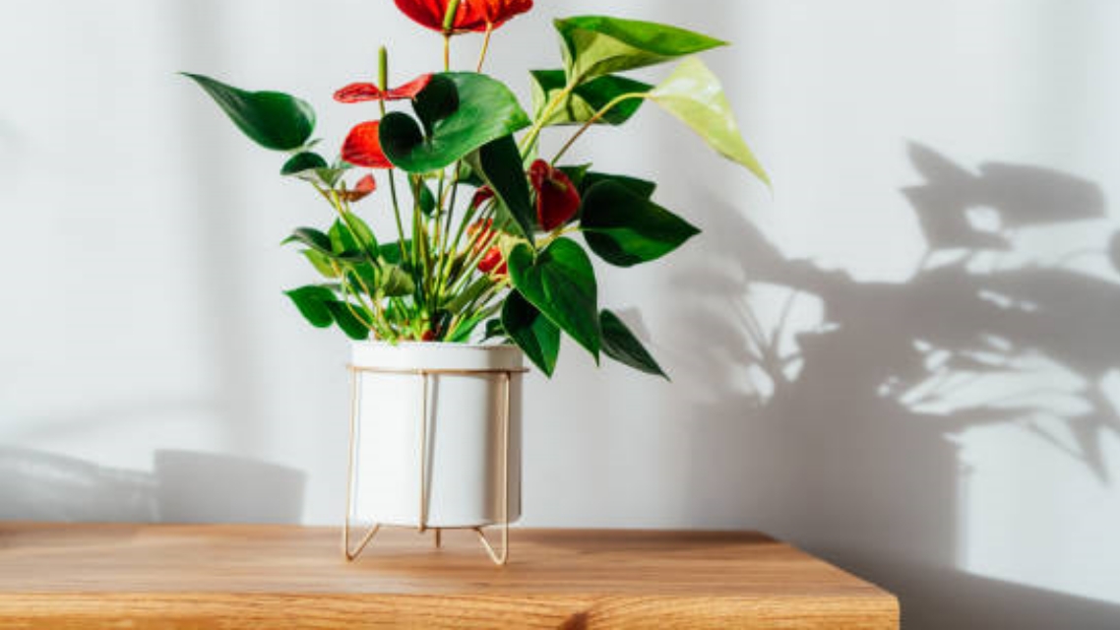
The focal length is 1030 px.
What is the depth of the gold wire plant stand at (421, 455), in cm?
89.7
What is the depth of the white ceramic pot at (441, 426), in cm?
87.7
